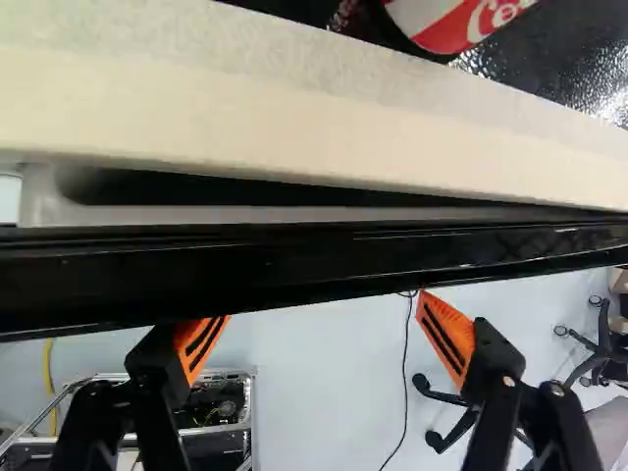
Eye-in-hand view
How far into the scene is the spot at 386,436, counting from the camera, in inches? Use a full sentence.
Measured from the camera, the spot at 386,436 is 45.5 inches away.

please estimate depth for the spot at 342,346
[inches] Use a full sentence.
The spot at 342,346 has a depth from the camera of 40.3 inches.

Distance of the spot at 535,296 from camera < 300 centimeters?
Yes

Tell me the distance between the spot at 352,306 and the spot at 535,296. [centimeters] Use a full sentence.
The 3D distance between the spot at 352,306 and the spot at 535,296 comes to 118.8 centimeters.

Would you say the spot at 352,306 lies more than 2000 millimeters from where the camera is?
No

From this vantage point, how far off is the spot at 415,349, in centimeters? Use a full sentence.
Looking through the camera, the spot at 415,349 is about 114.7 centimeters away.

